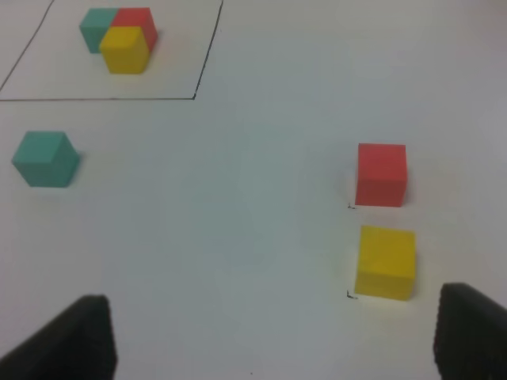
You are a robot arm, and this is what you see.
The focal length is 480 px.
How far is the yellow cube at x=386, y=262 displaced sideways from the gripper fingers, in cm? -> right 8.7
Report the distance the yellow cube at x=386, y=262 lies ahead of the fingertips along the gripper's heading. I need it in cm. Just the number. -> 18.2
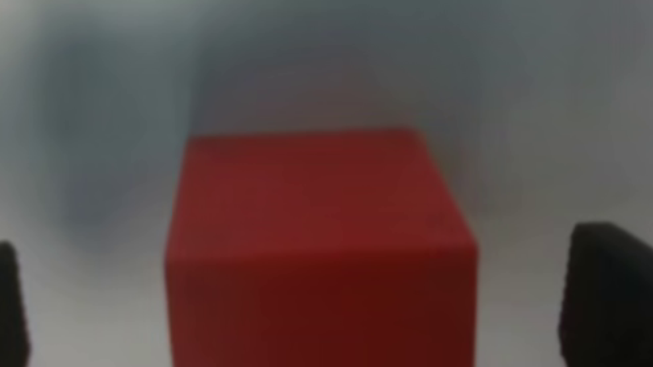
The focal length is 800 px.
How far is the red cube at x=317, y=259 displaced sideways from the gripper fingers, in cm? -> right 0.3
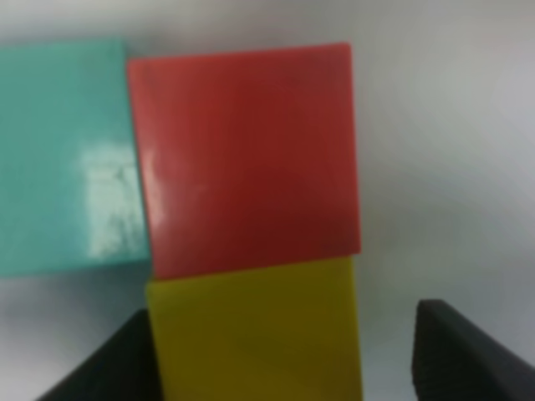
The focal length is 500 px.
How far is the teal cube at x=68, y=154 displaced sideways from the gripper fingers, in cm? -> left 4.3
